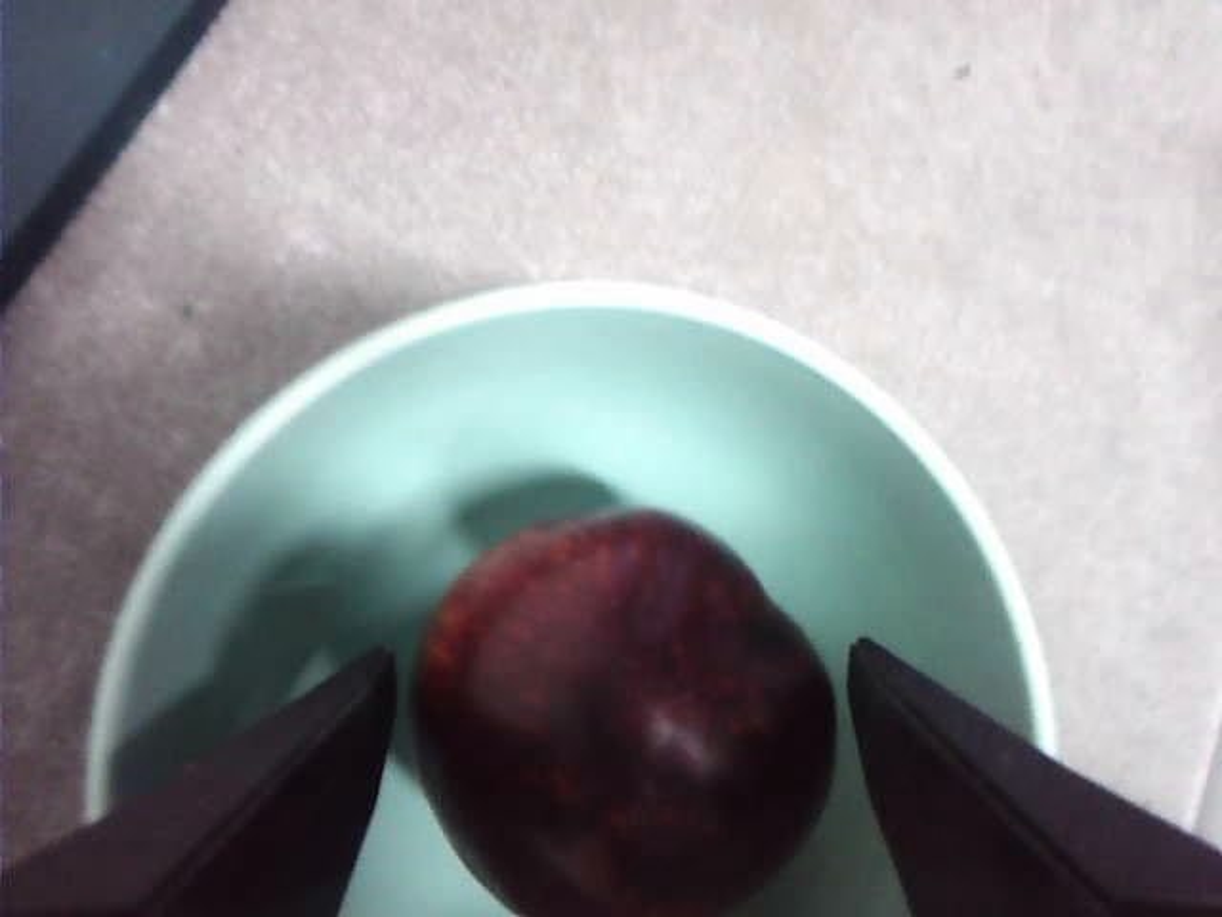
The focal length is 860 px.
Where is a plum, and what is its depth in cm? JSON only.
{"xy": [627, 713], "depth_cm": 10.4}
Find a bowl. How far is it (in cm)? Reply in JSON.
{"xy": [571, 409], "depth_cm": 15.2}
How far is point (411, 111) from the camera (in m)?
0.183
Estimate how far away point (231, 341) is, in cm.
16.7
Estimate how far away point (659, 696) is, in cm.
10.6
